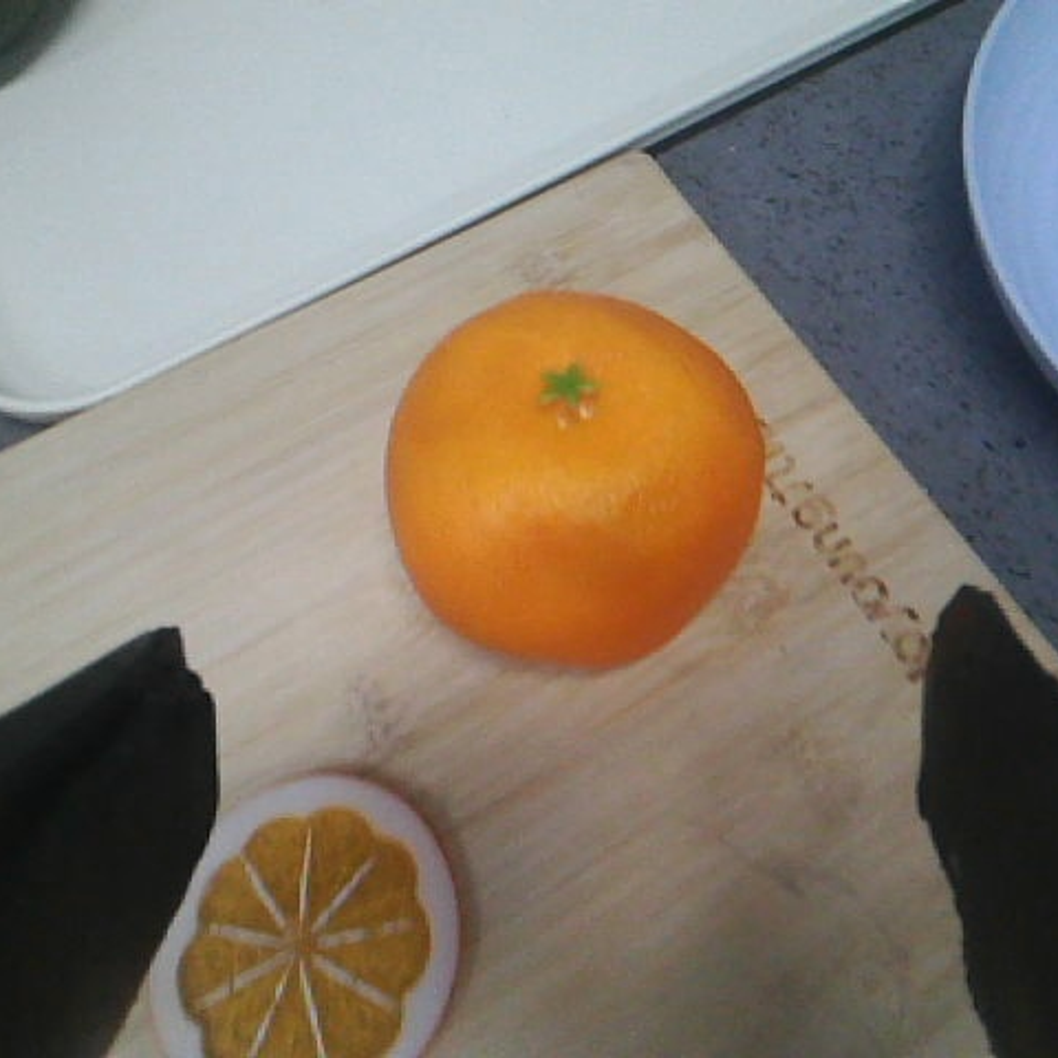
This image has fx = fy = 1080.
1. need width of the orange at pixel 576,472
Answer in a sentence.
Side to side, the width of the orange at pixel 576,472 is about 0.072 m.
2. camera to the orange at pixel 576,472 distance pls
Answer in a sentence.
The distance from the camera to the orange at pixel 576,472 is 0.189 m.
